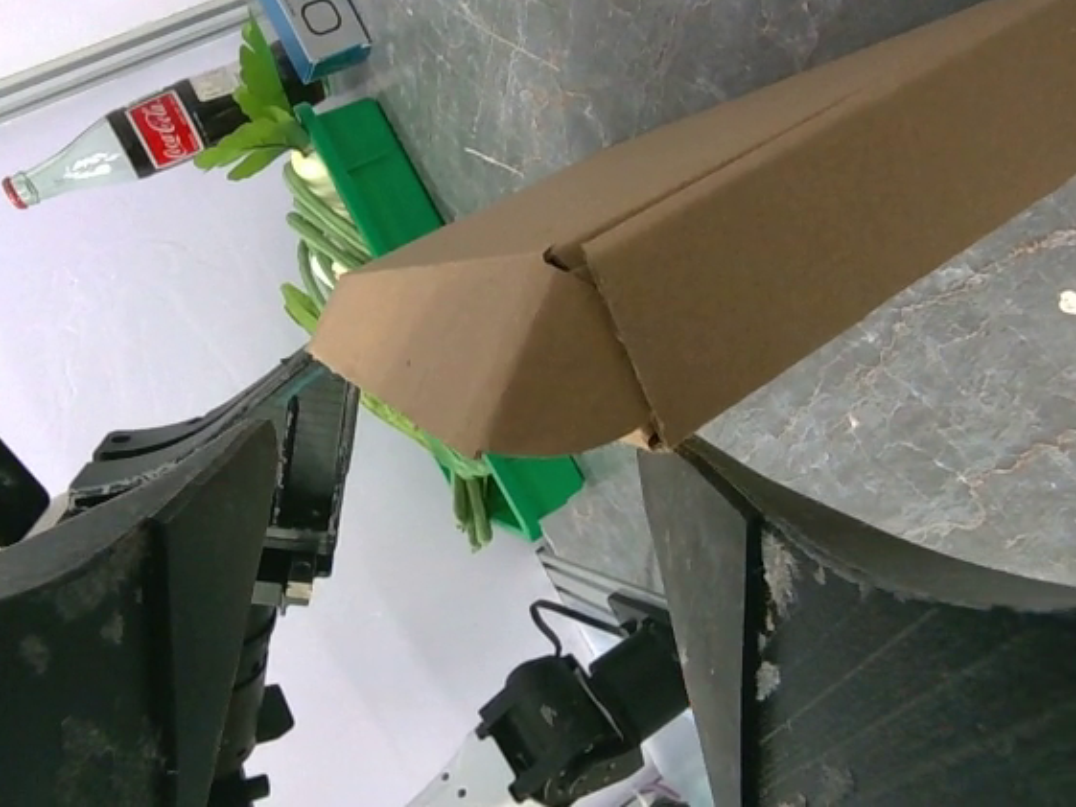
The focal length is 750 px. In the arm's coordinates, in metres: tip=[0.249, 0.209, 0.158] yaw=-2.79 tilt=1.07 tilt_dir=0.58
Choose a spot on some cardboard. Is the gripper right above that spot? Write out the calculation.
Cardboard: at (626, 298)
Where the gripper would land: (965, 163)
Offset right in the picture ≈ 0.011 m (measured in the arm's xy plane; from this camera angle, the point appears left of the landing spot)
Offset up in the picture ≈ 0.050 m (measured in the arm's xy plane; from this camera angle, the point appears below the landing spot)
Picture right, in the arm's axes = (cos(yaw), sin(yaw)) = (cos(-2.79), sin(-2.79)) = (-0.939, -0.344)
Picture up, in the arm's axes = (-sin(yaw), cos(yaw)) = (0.344, -0.939)
Move = offset right × picture right + offset up × picture up = 0.011 × (-0.939, -0.344) + 0.050 × (0.344, -0.939) = (0.007, -0.051) m
New position = tip + move = (0.249, 0.209) + (0.007, -0.051) = (0.256, 0.158) m
Length of the move = √(0.007² + (-0.051)²) = 0.051 m
Lined up (within 0.02 m)? 0.051 ≥ 0.02, so no
